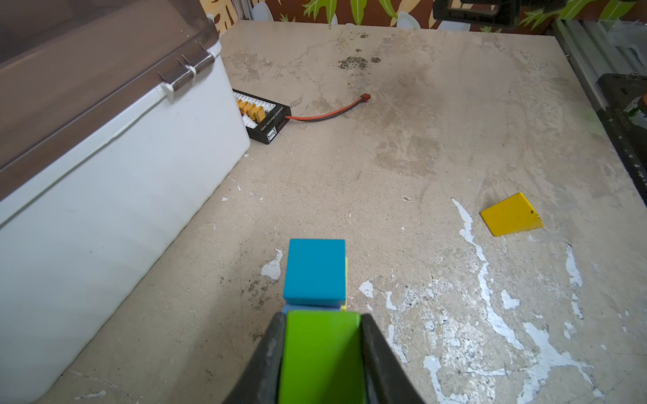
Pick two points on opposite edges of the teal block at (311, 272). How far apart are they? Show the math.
Real size ~ 3.0 cm
Edges: (286, 270), (346, 275)
Size in the image = sqrt((346 - 286)**2 + (275 - 270)**2) = 60 px
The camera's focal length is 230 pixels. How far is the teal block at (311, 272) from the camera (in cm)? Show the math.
Depth = focal length * real size / size in the image = 230 * 3.0 / 60 = 11.5 cm
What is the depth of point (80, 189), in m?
0.159
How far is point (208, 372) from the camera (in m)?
0.194
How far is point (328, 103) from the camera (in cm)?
37.6
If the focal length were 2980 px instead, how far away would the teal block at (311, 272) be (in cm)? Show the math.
Depth = focal length * real size / size in the image = 2980 * 3.0 / 60 = 149.0 cm
